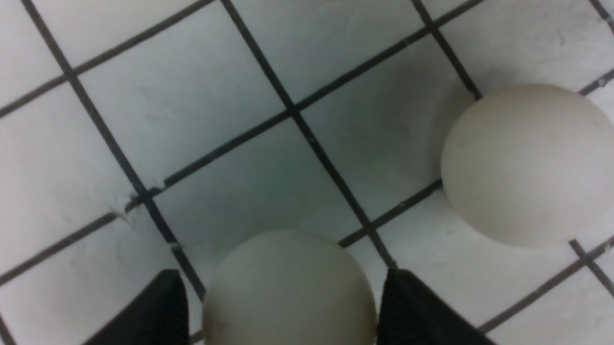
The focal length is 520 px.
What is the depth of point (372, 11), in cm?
15.2
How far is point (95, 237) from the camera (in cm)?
13.7
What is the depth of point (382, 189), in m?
0.145
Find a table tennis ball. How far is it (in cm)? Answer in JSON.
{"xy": [533, 152], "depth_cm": 11.7}
